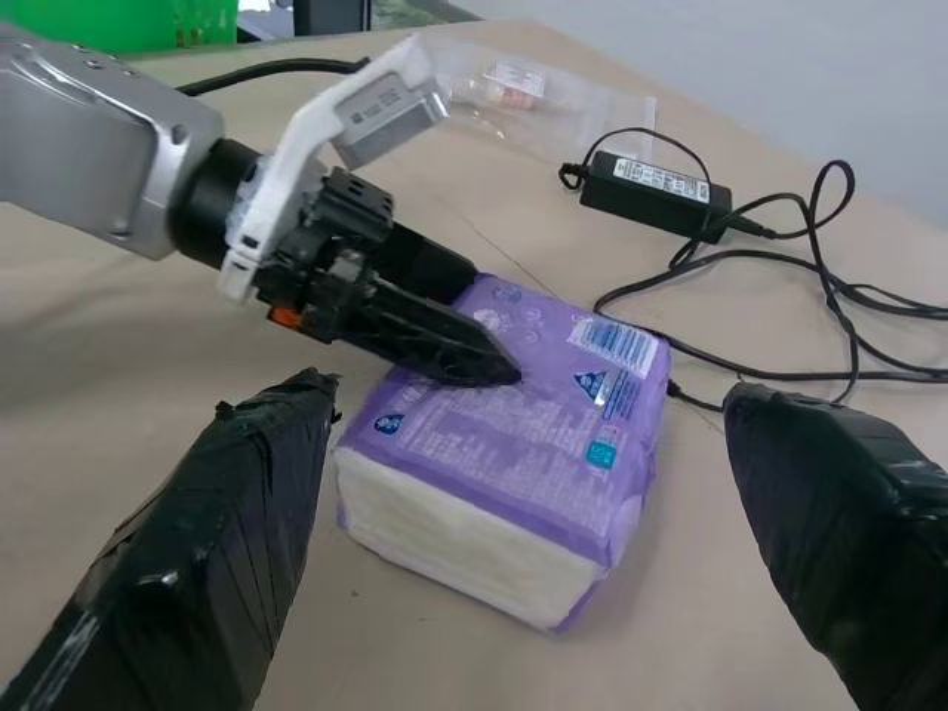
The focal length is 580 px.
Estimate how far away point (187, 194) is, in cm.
19.4
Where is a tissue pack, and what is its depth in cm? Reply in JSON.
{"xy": [505, 492], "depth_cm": 18.1}
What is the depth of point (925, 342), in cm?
34.8
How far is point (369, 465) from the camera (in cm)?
18.2
